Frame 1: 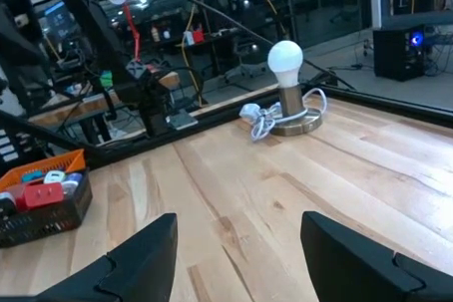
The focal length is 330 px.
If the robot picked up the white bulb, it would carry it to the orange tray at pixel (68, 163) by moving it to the left in the frame.
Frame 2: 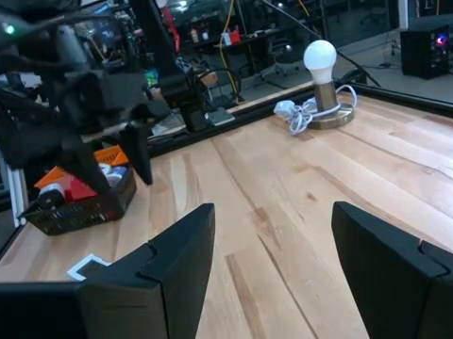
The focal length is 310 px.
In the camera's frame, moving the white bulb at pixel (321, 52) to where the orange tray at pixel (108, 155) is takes 42.1 cm left, 19.1 cm down and 5.4 cm forward.
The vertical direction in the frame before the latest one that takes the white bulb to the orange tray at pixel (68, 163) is down.
